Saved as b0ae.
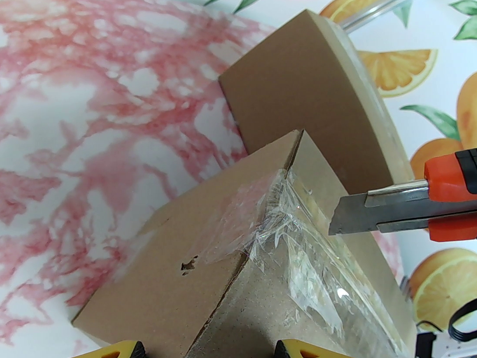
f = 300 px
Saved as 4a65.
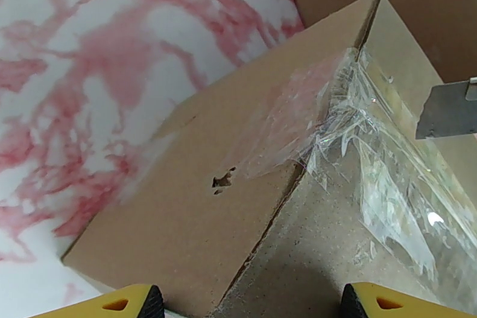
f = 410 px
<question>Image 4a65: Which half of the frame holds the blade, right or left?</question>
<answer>Right.</answer>
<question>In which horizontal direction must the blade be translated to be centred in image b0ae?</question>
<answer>Left.</answer>
